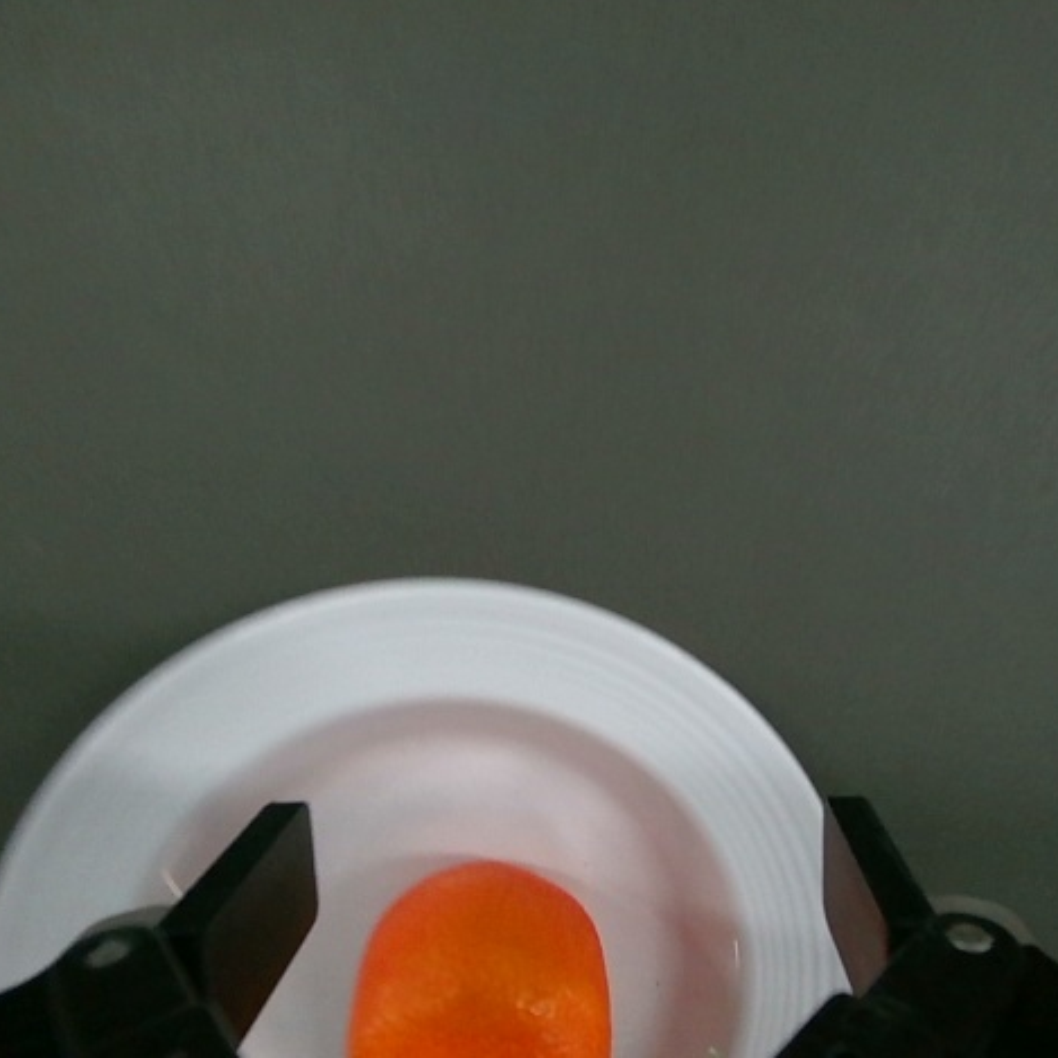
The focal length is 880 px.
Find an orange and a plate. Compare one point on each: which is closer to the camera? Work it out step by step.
Orange: pixel (483, 977), depth ≈ 19.6 cm
Plate: pixel (463, 632), depth ≈ 22.0 cm
Depths: 19.6 < 22.0
Closer to the camera: orange
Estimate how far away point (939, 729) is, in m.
0.265
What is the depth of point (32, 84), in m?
0.228
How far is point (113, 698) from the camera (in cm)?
24.1
